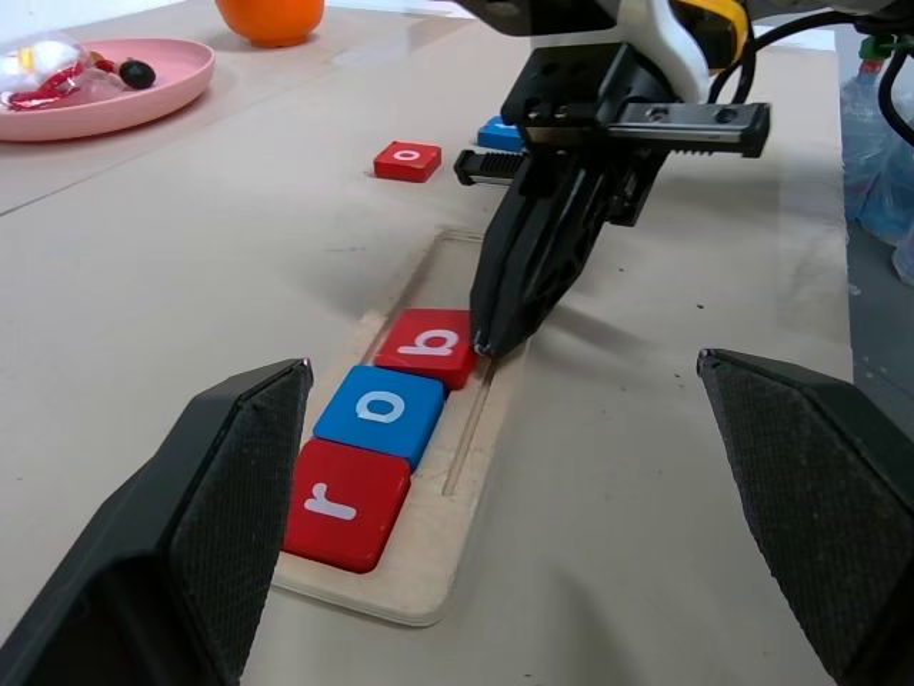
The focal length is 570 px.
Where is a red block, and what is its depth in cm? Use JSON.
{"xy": [426, 343], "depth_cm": 18.6}
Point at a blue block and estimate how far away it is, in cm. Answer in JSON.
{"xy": [382, 410], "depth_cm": 16.4}
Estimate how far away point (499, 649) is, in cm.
12.5
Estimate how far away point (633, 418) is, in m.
0.18
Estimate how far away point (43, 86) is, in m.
0.38
